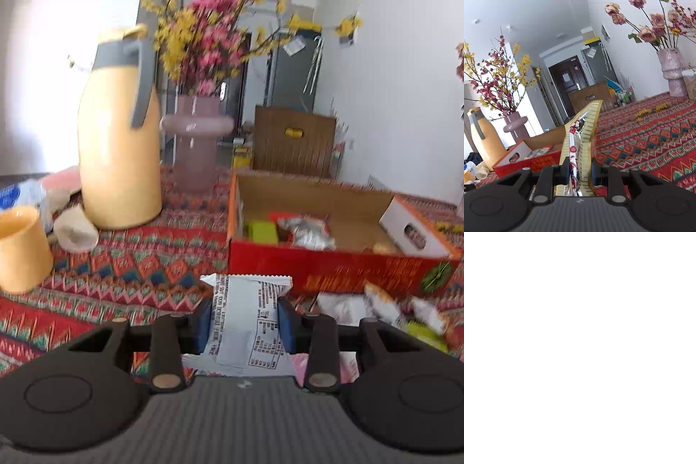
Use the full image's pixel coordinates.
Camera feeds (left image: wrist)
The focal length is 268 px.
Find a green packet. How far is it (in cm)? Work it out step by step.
Location: (262, 232)
Edge pixels: (247, 231), (277, 233)
Size in pixels = sqrt((277 - 247)**2 + (233 - 231)**2) = 30 px
Real size ~ 4.5 cm
Depth = focal length * real size / size in pixels = 268 * 4.5 / 30 = 40.2 cm
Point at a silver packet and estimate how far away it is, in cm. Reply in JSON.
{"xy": [308, 232], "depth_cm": 35.6}
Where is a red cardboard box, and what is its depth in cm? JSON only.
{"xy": [338, 268], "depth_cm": 27.8}
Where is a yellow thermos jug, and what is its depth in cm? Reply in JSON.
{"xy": [120, 143], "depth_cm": 32.6}
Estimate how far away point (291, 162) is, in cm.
123.1
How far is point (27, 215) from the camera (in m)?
0.260
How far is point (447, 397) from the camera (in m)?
0.041
